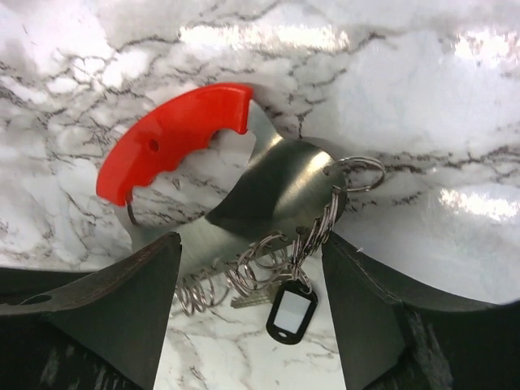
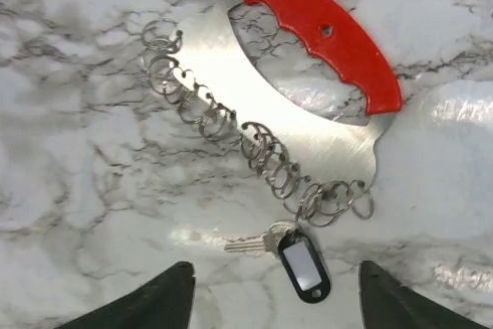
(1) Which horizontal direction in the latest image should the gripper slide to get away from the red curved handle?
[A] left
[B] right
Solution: A
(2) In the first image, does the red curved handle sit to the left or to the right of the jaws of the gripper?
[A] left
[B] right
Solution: A
